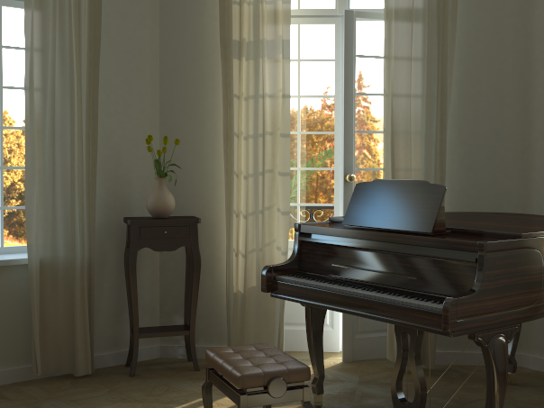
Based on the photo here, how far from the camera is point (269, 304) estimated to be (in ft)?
20.1

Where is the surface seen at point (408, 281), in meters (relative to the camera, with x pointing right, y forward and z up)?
(0.72, 4.16, -0.41)

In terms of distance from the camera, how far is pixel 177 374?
5871 mm

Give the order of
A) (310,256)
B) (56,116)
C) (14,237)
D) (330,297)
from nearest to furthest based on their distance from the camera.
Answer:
(330,297)
(310,256)
(56,116)
(14,237)

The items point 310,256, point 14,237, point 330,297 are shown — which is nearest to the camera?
point 330,297

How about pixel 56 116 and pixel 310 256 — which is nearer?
pixel 310 256

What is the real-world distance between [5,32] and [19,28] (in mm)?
104

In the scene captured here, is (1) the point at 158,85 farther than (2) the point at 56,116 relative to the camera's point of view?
Yes

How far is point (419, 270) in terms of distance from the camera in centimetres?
411

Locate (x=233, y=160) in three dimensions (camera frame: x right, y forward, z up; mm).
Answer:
(-286, 6082, 328)

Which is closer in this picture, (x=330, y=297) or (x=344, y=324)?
(x=330, y=297)

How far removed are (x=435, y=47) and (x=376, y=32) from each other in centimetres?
54

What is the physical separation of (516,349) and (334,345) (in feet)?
5.15

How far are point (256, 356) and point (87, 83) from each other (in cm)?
269

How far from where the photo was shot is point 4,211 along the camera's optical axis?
5.96 m

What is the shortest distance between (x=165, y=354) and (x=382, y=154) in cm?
230

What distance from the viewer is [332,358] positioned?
6.25 metres

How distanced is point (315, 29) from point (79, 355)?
305cm

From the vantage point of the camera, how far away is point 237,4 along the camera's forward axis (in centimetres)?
595

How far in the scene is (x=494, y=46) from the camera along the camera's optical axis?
19.2ft

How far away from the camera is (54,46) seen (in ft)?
18.4

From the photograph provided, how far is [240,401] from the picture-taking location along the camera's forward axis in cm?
373

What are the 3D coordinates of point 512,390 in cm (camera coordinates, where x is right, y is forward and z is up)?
(162, 531, -126)
